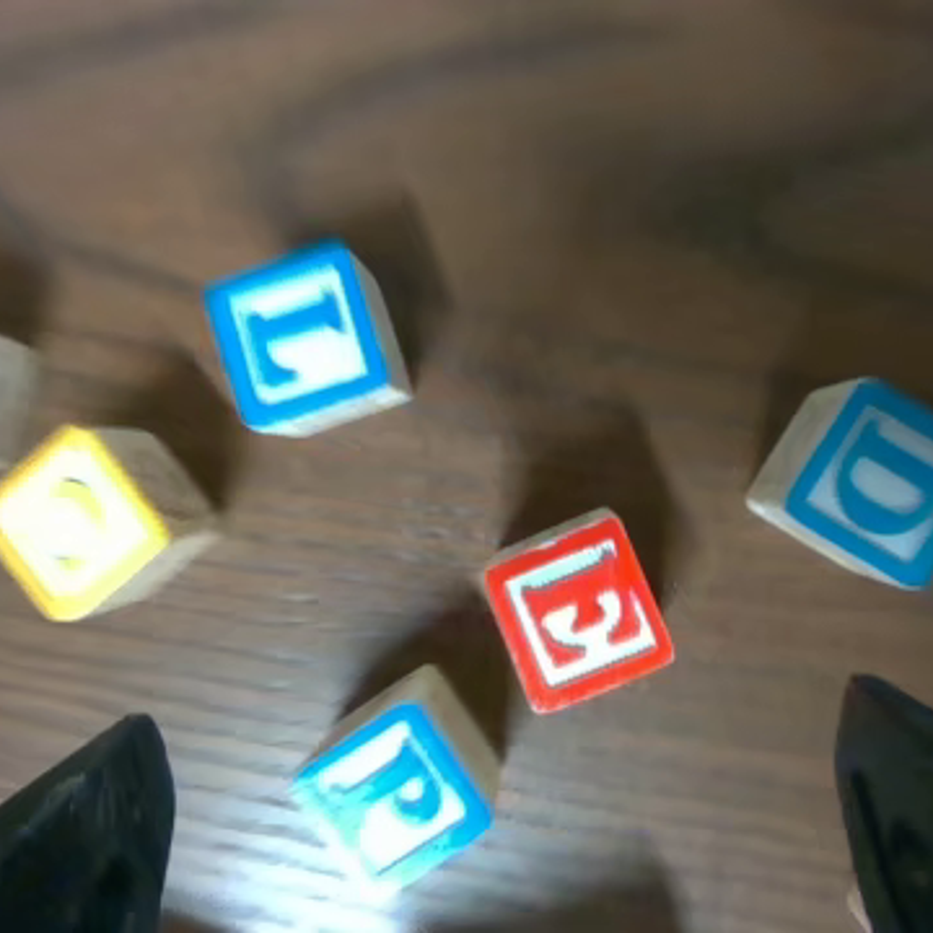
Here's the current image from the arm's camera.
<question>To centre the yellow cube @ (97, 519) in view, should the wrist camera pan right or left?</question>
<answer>left</answer>
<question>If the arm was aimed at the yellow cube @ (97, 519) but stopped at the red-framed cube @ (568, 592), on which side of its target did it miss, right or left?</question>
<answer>right</answer>
